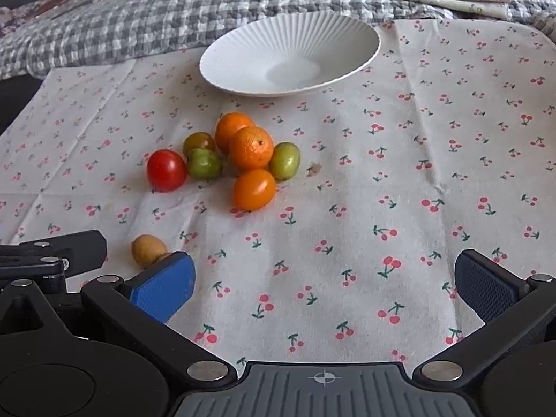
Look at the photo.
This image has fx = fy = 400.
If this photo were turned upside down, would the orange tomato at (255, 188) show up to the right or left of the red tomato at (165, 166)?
left
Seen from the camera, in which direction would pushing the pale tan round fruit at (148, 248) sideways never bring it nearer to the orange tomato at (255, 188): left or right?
left
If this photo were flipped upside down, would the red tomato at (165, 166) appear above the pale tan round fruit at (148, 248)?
no
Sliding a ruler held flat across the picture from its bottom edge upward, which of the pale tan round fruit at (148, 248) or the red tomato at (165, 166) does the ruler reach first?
the pale tan round fruit
